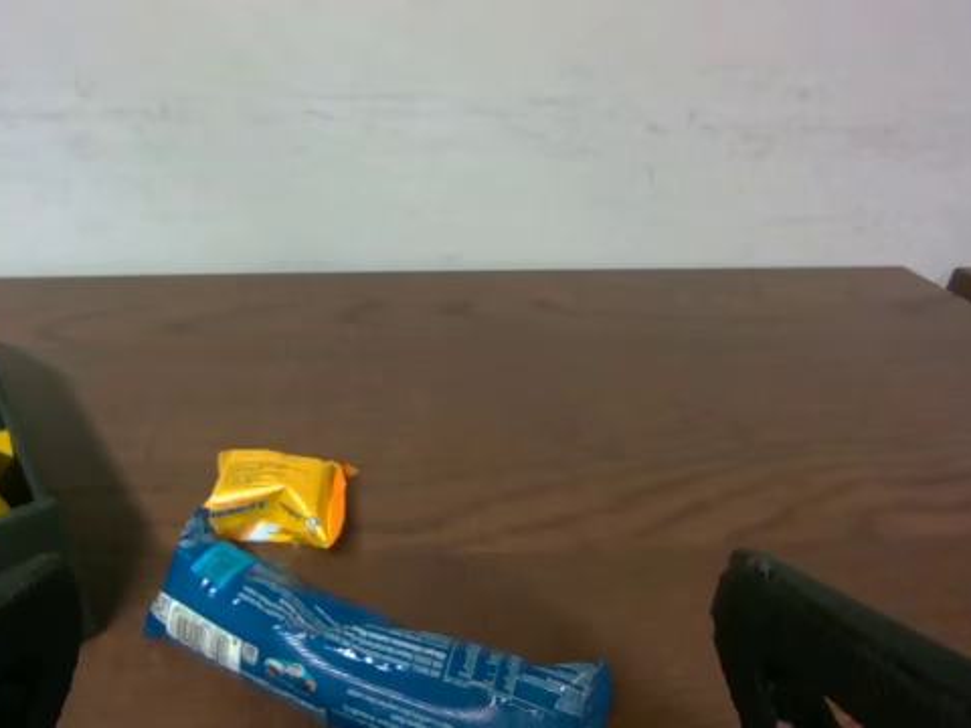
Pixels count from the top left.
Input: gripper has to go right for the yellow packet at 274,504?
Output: no
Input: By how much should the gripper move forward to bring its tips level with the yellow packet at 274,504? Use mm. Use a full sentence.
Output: The approach-axis offset between the TCP and the yellow packet at 274,504 is 180 millimeters.
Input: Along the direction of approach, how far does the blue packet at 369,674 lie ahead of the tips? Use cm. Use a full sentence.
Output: The approach-axis offset between the TCP and the blue packet at 369,674 is 9 centimeters.
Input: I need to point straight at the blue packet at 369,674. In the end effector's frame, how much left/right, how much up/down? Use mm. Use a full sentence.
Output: The sideways and vertical offset from the gripper's axis to the blue packet at 369,674 is 8 millimeters to the left and 118 millimeters down.
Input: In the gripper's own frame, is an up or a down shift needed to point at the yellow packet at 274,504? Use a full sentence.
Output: In the end effector's frame, pointing straight at the yellow packet at 274,504 requires the gripper to move down.
